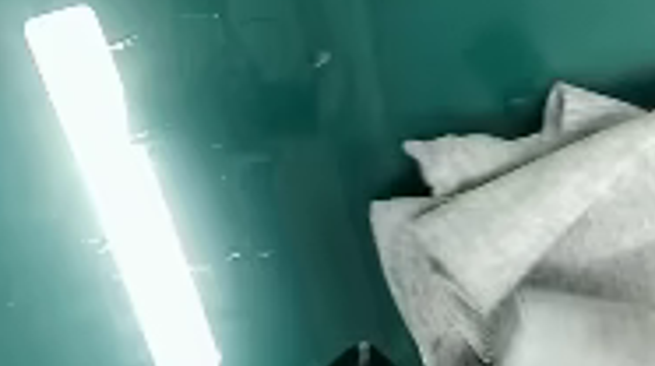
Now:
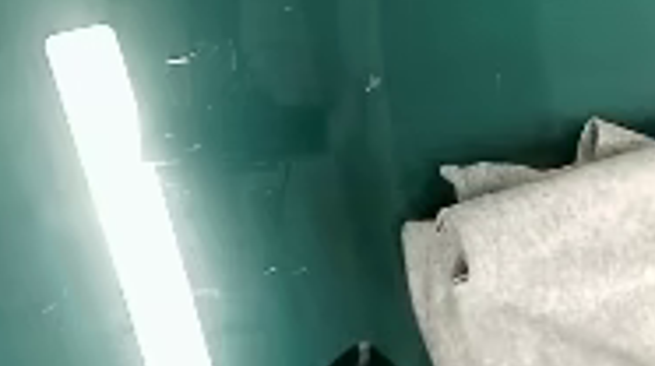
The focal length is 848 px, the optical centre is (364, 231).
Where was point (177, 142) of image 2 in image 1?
[165, 120]
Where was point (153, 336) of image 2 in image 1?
[149, 315]
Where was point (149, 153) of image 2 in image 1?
[137, 132]
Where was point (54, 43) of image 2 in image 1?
[33, 27]
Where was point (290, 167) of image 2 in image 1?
[278, 141]
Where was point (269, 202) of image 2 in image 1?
[259, 178]
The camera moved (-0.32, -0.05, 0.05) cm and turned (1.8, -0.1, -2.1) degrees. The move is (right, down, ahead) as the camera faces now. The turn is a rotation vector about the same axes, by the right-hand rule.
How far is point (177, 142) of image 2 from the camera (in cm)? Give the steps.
Match in image 1: (165, 120)
Lens distortion: small
Without the rotation = (165, 120) rotated by (-1.8, 0.1, 2.1) degrees = (171, 140)
Disparity in x = 171 - 177 = -6 px, too small to triangulate
Depth by eye ≈ 35.1 cm
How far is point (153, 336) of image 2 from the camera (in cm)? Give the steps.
Match in image 1: (149, 315)
Lens distortion: small
Without the rotation = (149, 315) rotated by (-1.8, 0.1, 2.1) degrees = (146, 334)
Disparity in x = 146 - 153 = -7 px, too small to triangulate
Depth by eye ≈ 37.0 cm
